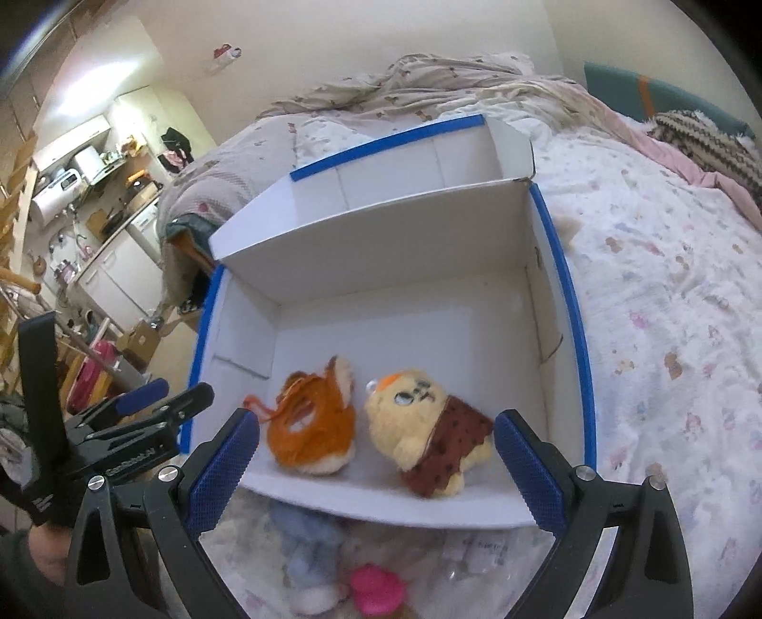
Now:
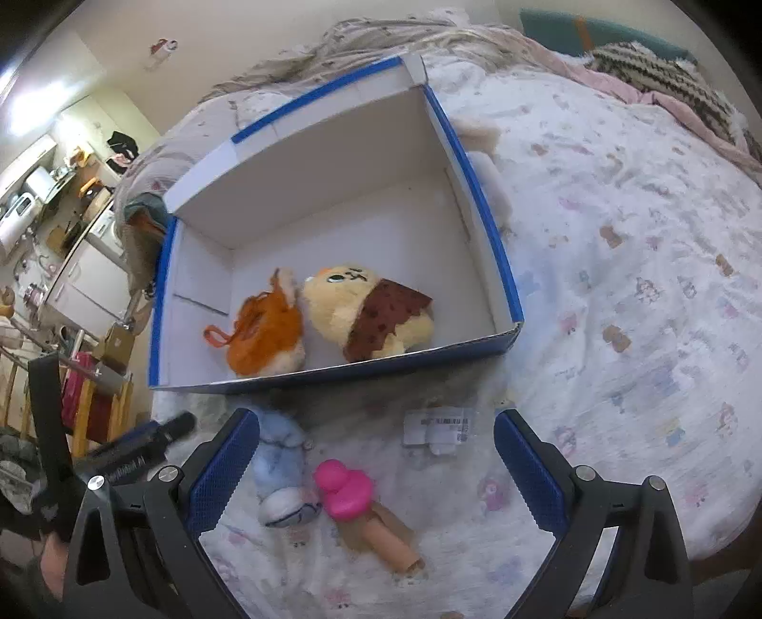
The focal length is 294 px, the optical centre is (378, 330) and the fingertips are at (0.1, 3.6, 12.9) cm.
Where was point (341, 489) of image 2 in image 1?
[374, 593]
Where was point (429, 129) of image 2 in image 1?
[522, 227]
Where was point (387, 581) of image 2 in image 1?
out of view
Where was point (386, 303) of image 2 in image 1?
[455, 435]
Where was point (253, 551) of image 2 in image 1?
[268, 615]
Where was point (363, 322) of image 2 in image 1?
[430, 458]
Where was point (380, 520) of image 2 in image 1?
out of view
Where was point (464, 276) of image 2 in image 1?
[530, 400]
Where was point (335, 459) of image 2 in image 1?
[373, 563]
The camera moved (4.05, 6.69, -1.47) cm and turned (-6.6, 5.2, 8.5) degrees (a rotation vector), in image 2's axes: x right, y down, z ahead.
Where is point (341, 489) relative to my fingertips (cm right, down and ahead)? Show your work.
In image 1: (374, 593)
Lens distortion: too large to triangulate
Depth ≈ 20.3 cm
Right of the camera ≈ -2.9 cm
Down from the camera ≈ 12.4 cm
Offset = (right, down, depth) - fingertips = (-2.9, 12.4, 20.3) - (0.1, 3.6, 12.9) = (-3.0, 8.8, 7.4) cm
Would closing now pinch that exact spot? no
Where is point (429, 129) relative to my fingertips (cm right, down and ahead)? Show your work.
In image 1: (522, 227)
Lens distortion: too large to triangulate
Depth ≈ 24.2 cm
Right of the camera ≈ 5.1 cm
Down from the camera ≈ -20.2 cm
Offset = (right, down, depth) - fingertips = (5.1, -20.2, 24.2) - (0.1, 3.6, 12.9) = (5.0, -23.8, 11.3) cm
Would closing now pinch that exact spot? no
